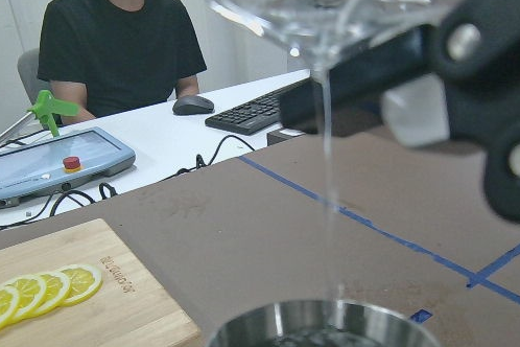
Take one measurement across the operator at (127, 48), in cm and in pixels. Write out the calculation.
Real size ≈ 49.4 cm
Opposite edges: (38, 55), (198, 43)
Size in pixels = √((198 − 38)² + (55 − 43)²) = 160 px
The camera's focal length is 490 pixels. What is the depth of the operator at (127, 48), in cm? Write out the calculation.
Depth = focal length × real size / size in pixels = 490 × 49.4 / 160 = 151.3 cm
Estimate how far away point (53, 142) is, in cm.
103.1
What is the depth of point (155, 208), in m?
0.59
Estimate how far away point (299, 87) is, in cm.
10.9
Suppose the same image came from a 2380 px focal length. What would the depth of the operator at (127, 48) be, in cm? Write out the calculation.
Depth = focal length × real size / size in pixels = 2380 × 49.4 / 160 = 734.8 cm
